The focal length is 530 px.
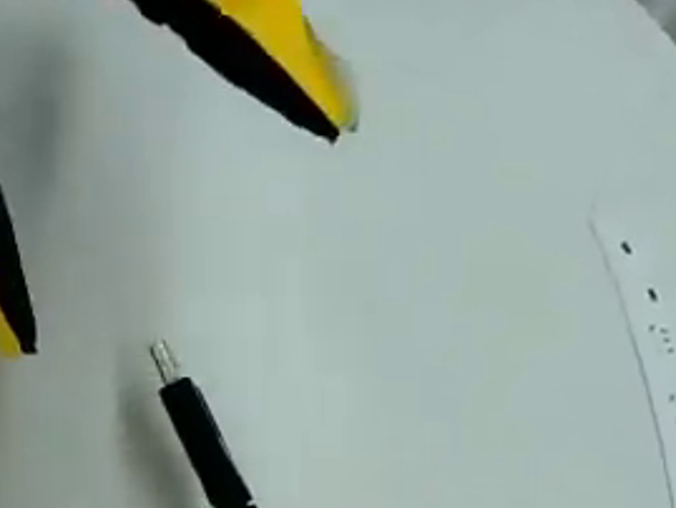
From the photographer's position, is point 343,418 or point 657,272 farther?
point 657,272

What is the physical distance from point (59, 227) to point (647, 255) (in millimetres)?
336

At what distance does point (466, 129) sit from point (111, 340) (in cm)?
22.4

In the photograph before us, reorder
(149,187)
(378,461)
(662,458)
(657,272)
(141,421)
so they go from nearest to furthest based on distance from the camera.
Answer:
1. (141,421)
2. (378,461)
3. (149,187)
4. (662,458)
5. (657,272)

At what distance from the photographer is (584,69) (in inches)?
17.60

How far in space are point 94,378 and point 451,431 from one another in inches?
4.96

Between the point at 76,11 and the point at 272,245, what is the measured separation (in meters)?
0.177

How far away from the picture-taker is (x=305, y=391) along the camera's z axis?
172 millimetres

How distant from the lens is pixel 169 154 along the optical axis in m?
0.206

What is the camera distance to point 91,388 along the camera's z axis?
0.478ft

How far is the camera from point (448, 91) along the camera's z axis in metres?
0.311

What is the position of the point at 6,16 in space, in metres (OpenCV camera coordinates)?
(-0.168, -0.135, 0.223)

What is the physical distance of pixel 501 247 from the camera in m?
0.250

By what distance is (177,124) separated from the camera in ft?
0.711

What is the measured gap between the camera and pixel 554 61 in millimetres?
421

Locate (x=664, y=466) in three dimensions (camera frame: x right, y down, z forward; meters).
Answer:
(0.176, 0.101, 0.224)

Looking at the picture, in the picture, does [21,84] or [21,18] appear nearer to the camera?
[21,84]

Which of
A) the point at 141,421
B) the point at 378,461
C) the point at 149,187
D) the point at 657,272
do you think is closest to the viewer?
the point at 141,421

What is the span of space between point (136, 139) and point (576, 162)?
0.274 meters

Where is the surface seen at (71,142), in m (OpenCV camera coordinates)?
(-0.105, -0.049, 0.193)

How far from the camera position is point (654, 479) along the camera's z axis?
0.215 m

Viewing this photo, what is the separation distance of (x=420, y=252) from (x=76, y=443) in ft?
0.507

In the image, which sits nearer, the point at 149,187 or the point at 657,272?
the point at 149,187
